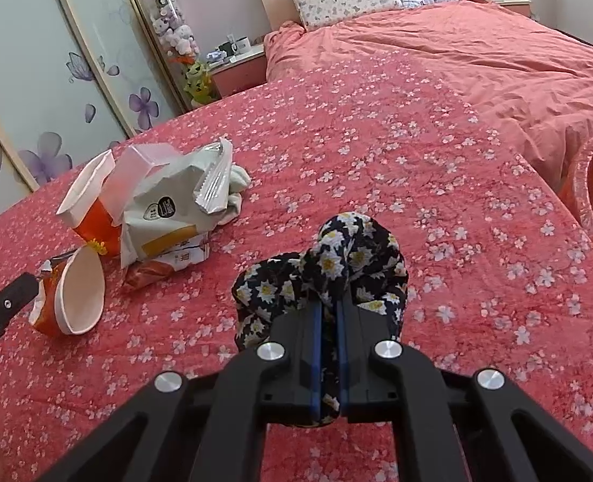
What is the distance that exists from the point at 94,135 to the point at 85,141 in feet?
0.288

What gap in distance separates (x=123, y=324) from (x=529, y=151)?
0.745m

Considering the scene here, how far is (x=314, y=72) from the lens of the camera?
467mm

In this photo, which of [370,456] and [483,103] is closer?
[370,456]

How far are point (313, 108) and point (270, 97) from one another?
0.103 m

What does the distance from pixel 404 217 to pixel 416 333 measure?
3.40 inches

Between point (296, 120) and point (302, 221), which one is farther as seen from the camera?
point (296, 120)

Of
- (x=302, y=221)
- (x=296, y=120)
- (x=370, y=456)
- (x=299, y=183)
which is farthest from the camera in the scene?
(x=296, y=120)

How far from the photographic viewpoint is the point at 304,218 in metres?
0.248

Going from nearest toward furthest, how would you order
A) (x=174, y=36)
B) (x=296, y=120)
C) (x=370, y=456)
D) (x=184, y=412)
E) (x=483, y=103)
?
(x=184, y=412) → (x=370, y=456) → (x=296, y=120) → (x=483, y=103) → (x=174, y=36)

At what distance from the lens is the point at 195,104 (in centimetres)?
223.5

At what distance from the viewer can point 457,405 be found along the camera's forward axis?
6.5 cm

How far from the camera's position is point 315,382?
3.05 inches

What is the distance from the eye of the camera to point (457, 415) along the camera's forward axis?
2.56 inches

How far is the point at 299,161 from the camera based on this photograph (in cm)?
30.3

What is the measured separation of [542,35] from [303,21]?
4.610 feet

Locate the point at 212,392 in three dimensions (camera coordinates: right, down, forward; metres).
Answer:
(-0.022, 0.039, 0.077)

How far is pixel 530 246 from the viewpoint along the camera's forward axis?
0.544ft

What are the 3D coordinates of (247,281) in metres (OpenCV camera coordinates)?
(-0.021, 0.018, 0.141)

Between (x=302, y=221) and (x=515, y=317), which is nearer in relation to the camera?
(x=515, y=317)

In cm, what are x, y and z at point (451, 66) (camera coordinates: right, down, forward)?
(52.0, -58.8, 91.5)

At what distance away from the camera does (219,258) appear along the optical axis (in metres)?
0.249

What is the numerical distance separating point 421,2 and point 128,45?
193.7 cm
